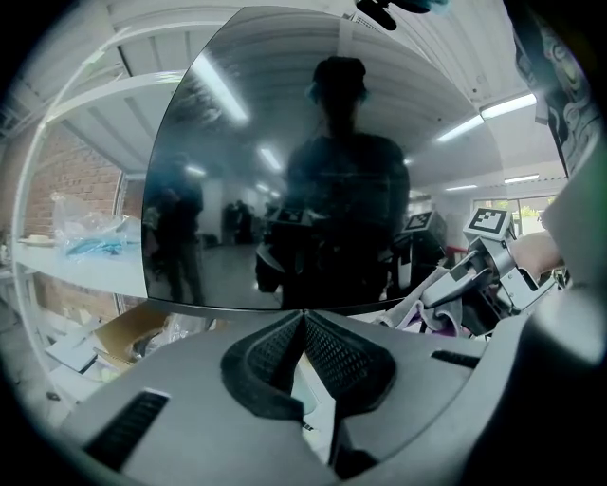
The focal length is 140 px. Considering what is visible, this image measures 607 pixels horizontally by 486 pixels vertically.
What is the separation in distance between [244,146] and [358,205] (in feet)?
0.468

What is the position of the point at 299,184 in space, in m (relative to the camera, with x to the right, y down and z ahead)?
(-0.005, -0.058, 0.145)

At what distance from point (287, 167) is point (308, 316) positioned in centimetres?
14.1

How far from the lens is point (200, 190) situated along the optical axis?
0.137 meters

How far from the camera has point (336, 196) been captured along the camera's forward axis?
150 millimetres

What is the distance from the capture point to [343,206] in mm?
152

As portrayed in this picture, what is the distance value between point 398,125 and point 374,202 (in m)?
0.113

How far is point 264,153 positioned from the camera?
0.136m

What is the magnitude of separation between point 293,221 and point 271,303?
0.099 metres

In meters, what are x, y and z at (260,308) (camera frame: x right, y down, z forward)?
(-0.052, 0.083, 0.158)

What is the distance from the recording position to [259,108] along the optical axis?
12.7 centimetres

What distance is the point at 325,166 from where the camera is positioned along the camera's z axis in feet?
0.470

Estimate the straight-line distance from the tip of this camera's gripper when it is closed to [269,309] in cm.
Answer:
7.6

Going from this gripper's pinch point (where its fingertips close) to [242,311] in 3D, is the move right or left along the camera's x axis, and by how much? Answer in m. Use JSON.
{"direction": "left", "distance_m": 0.081}

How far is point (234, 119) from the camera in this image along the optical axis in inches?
5.08

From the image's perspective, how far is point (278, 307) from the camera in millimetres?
159

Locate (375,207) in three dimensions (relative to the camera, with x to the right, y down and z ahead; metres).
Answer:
(0.083, -0.038, 0.156)

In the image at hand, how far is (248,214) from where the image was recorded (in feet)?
0.480

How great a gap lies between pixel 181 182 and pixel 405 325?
1.096 feet

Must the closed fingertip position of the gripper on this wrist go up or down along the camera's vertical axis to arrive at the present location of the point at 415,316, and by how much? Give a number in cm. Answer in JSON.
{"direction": "down", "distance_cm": 5.2}

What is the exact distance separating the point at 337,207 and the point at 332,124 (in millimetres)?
96

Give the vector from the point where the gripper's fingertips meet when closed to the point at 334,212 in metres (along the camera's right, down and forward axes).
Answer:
(0.025, -0.084, 0.043)
